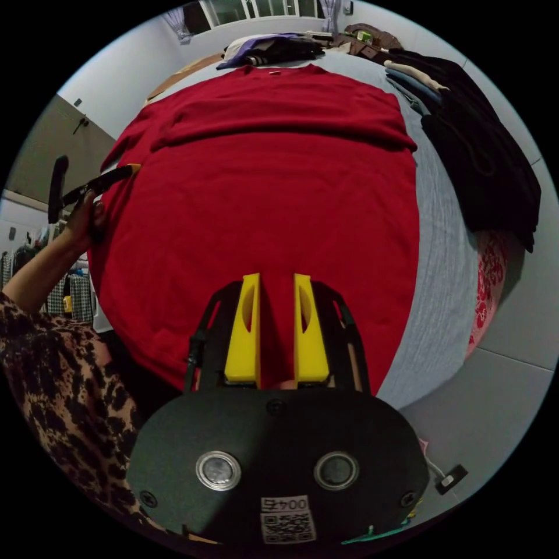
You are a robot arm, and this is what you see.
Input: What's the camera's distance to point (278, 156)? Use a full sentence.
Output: Point (278, 156) sits 17.9cm from the camera.
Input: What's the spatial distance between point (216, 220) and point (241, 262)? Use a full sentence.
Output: Going straight from point (216, 220) to point (241, 262) covers 6.4cm.
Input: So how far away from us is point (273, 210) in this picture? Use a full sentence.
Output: From the viewpoint of this photo, point (273, 210) is 17.7cm away.
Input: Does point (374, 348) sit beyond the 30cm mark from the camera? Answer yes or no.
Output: no
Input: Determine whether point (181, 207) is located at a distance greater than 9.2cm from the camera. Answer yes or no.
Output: yes
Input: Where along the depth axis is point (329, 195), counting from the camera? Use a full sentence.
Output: The distance between the camera and point (329, 195) comes out to 17.2cm.
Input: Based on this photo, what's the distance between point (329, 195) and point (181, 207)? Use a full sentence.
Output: A straight line from point (329, 195) to point (181, 207) would be 19.9cm long.
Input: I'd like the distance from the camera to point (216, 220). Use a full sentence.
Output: The z-distance from the camera to point (216, 220) is 18.2cm.
